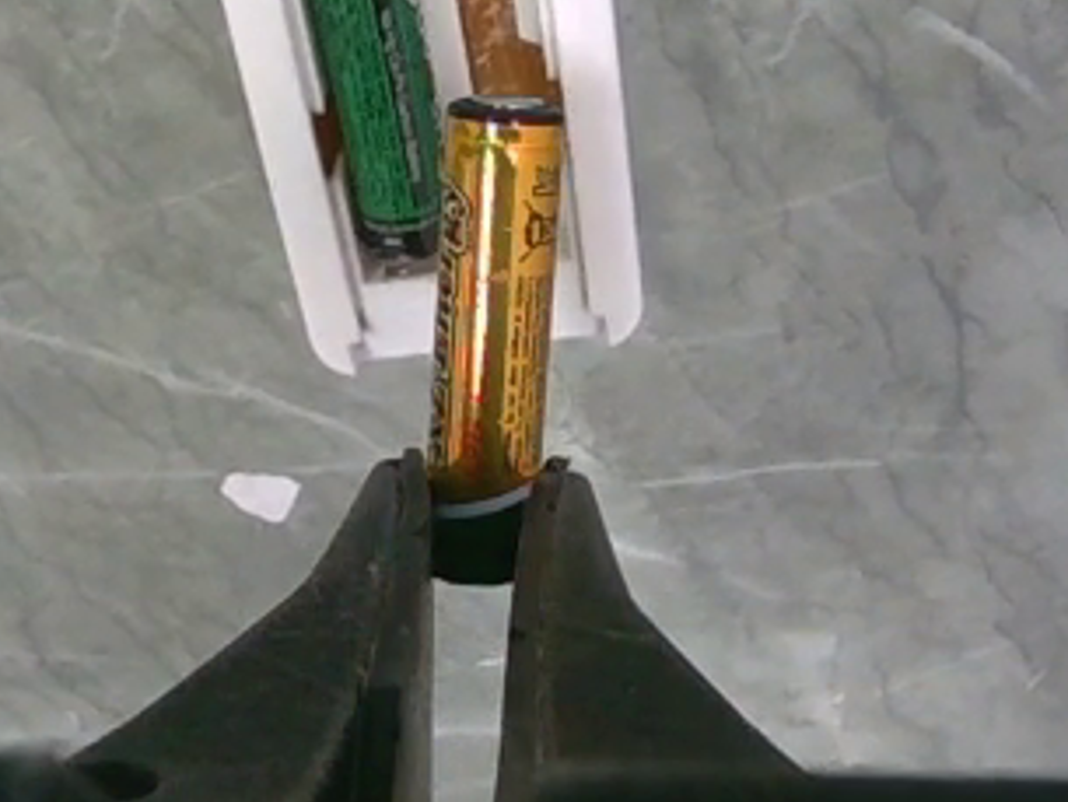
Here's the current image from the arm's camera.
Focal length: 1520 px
I need the length of the copper-orange battery at pixel 502,162. In m, please. Number only.
Answer: 0.036
